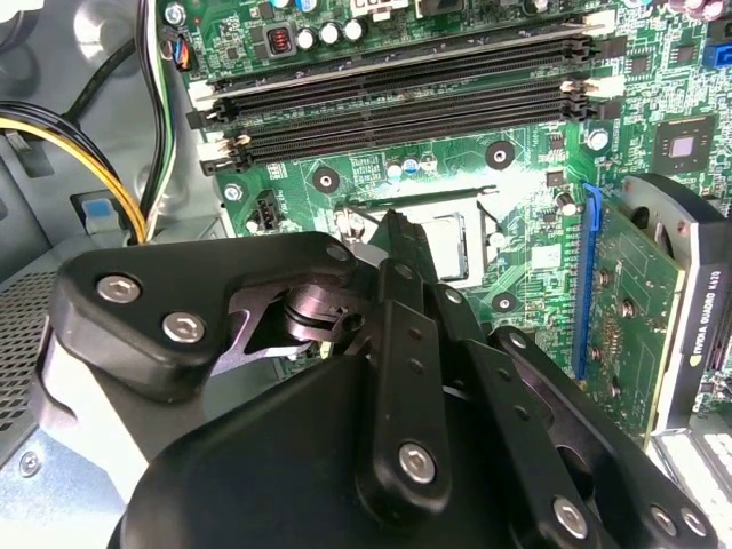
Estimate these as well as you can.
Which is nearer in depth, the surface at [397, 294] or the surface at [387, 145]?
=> The surface at [397, 294]
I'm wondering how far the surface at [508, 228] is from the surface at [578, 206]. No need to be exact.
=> 3 centimeters
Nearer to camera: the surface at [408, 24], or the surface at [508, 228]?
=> The surface at [408, 24]
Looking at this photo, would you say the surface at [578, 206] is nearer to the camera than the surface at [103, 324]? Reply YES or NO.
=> NO
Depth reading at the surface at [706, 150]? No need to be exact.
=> 18 centimeters
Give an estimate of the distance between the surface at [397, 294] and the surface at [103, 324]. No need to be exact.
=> 6 centimeters
